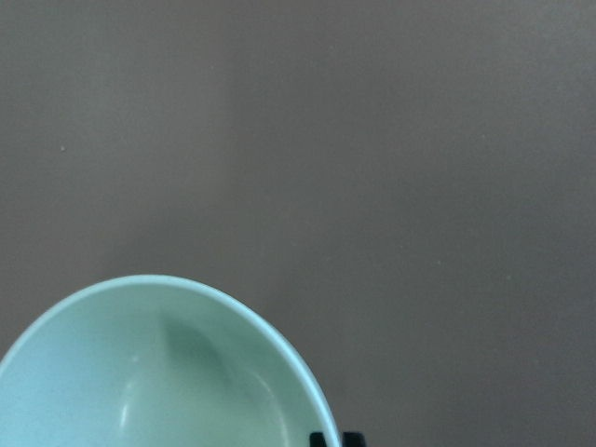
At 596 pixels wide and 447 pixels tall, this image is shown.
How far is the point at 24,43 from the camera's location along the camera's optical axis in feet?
1.02

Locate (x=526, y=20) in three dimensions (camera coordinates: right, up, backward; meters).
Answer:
(0.103, 0.091, -0.195)

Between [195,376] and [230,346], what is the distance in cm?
2.1

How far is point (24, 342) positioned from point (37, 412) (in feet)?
0.10

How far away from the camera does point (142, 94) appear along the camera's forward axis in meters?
0.27

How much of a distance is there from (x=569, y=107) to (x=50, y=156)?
29.7 cm

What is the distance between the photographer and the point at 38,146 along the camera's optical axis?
0.950 ft

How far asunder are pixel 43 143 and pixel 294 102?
0.18 m

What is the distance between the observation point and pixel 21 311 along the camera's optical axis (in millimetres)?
272

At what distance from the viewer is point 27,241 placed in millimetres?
280

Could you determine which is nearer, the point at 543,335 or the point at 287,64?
the point at 543,335

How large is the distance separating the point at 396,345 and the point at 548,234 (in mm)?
80

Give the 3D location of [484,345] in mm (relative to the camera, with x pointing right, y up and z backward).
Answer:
(78, -52, -181)

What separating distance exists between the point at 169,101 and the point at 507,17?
0.604 ft

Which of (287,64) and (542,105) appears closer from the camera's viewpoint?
(542,105)

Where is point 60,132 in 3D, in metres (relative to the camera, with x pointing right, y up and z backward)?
(-0.158, 0.059, -0.285)

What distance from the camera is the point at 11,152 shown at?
0.978 ft

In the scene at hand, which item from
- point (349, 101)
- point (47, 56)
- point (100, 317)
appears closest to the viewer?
point (100, 317)

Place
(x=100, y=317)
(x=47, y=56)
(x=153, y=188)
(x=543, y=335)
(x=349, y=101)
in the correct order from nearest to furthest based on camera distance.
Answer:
(x=543, y=335) → (x=100, y=317) → (x=349, y=101) → (x=153, y=188) → (x=47, y=56)

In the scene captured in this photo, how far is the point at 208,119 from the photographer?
9.68 inches

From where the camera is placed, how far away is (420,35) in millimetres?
211

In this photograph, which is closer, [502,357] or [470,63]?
[502,357]

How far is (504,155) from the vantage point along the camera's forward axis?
0.19 meters
